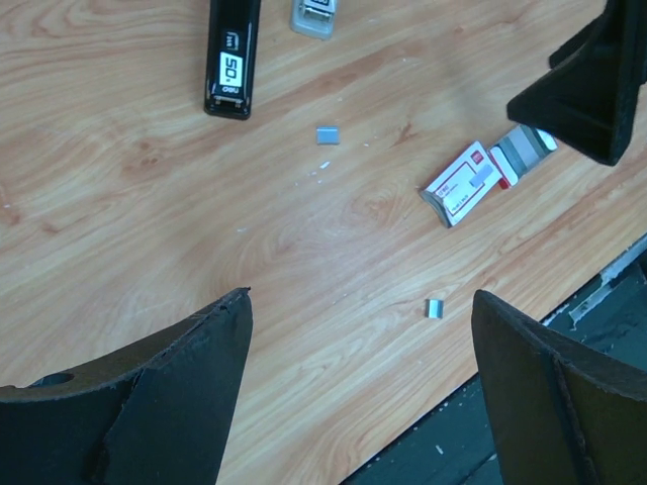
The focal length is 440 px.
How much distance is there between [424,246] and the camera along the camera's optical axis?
35.2 centimetres

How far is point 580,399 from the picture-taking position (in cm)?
7.1

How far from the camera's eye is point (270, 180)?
32.6 centimetres

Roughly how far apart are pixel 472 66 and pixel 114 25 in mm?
280

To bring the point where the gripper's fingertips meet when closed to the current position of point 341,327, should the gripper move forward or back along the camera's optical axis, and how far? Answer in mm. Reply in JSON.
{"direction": "forward", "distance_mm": 183}

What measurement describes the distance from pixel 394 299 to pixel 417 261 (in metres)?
0.04

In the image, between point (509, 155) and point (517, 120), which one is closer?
point (517, 120)

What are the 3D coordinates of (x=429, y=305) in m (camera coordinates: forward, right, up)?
(0.348, 0.086, -0.051)

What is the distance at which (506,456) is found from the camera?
0.353ft

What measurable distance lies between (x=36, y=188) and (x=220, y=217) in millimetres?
112

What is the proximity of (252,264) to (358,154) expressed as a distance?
11.8 centimetres

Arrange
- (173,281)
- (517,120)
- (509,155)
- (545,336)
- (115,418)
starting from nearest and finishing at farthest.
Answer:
(115,418), (545,336), (517,120), (173,281), (509,155)

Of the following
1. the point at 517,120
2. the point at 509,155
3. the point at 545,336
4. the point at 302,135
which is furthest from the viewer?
the point at 509,155

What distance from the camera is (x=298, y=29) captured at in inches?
13.19

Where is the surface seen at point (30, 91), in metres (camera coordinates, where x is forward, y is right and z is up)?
(0.293, -0.184, 0.096)

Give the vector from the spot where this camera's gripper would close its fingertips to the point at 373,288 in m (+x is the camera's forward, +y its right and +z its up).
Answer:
(0.191, 0.027, -0.017)

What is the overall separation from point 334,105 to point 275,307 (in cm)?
16.1

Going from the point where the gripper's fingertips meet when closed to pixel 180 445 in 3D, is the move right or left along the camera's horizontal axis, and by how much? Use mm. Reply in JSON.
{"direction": "left", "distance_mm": 43}

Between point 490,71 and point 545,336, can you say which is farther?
point 490,71

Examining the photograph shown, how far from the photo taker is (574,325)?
15.02 inches

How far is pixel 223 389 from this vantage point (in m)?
0.12

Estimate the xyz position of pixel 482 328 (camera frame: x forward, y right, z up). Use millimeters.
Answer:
(131, 49, -27)

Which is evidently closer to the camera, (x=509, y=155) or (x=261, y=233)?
(x=261, y=233)

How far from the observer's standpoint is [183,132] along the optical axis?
1.028ft

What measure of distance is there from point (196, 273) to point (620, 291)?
1.268 feet

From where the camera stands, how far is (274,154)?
32.8cm

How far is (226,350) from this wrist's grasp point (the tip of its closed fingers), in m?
0.05
